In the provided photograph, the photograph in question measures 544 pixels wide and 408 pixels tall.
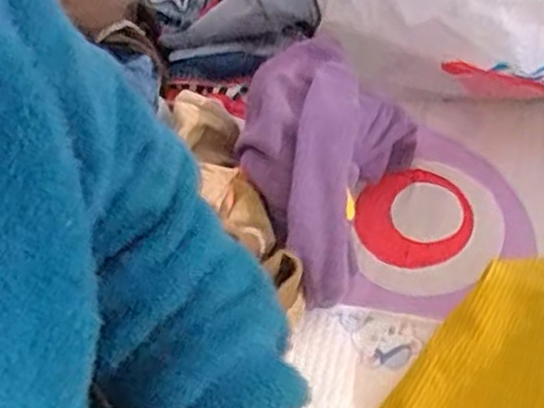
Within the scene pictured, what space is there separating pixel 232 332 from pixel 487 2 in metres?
0.312

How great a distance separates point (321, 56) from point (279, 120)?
99 mm

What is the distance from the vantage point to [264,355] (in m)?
0.398

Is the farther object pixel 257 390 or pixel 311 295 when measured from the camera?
pixel 311 295

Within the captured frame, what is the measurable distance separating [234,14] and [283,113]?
0.727 ft

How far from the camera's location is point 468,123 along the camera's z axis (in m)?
0.750

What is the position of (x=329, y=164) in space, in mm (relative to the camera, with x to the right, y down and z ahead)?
(44, -30, 558)

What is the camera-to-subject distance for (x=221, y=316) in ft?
1.267

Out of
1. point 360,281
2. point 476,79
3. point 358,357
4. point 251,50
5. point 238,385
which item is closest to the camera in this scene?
point 238,385

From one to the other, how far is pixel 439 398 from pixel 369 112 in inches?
9.80

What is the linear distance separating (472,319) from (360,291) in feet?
0.374

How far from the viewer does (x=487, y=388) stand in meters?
0.497

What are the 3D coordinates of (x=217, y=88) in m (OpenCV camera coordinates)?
(-0.057, -0.121, 0.769)

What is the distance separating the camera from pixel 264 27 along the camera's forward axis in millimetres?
749

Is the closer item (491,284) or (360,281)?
(491,284)

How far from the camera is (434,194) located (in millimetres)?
668

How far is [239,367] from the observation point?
1.260 ft

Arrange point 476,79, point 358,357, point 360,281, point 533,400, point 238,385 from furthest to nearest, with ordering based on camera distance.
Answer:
point 476,79, point 360,281, point 358,357, point 533,400, point 238,385

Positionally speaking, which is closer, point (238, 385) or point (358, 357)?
point (238, 385)

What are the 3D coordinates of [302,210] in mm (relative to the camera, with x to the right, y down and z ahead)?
(23, 5, 561)

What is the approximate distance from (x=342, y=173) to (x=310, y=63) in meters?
0.119

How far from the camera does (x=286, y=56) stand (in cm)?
63.3

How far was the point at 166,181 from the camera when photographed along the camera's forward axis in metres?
0.384
